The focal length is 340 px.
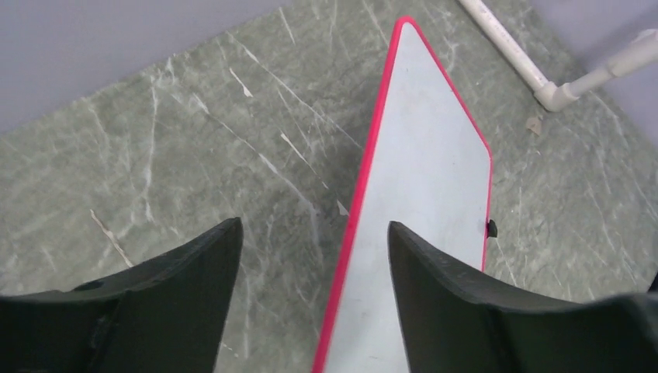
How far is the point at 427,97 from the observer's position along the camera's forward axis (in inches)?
13.00

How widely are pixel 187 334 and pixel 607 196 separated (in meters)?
0.71

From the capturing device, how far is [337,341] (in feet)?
0.68

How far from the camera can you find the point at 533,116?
57.7 centimetres

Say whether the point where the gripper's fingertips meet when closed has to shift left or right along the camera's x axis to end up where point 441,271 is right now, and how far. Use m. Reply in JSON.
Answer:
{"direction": "right", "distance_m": 0.037}

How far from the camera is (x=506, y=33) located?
1.892 ft

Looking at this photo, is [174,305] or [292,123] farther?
[292,123]

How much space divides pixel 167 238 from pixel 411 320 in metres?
0.32

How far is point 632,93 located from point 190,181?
0.82 metres

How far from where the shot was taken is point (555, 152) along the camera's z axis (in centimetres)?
56.8

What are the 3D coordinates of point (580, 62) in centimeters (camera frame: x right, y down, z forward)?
(50.8, -25.3, 66.5)

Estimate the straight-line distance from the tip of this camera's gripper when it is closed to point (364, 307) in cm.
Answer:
10.8

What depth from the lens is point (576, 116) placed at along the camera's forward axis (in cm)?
61.0

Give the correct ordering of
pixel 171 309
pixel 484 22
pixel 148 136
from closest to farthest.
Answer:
1. pixel 171 309
2. pixel 148 136
3. pixel 484 22

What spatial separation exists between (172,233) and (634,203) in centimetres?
74.7

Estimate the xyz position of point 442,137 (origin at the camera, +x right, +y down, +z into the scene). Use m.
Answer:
(0.120, -0.053, 0.351)

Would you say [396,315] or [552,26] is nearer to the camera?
[396,315]

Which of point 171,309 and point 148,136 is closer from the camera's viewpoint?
point 171,309

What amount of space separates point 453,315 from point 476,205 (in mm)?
383

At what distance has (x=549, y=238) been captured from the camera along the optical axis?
50.9cm

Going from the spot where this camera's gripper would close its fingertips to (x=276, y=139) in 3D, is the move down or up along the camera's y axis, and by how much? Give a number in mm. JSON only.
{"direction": "up", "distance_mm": 80}

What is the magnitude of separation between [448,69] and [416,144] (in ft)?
1.02

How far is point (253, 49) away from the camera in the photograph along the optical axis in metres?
0.46

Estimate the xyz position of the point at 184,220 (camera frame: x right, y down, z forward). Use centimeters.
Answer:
(-15.8, 3.5, 36.8)

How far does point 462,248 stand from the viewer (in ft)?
1.23

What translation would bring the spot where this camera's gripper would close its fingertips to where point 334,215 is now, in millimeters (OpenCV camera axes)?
(14, 16, 271)

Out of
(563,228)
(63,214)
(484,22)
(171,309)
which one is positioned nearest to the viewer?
(171,309)
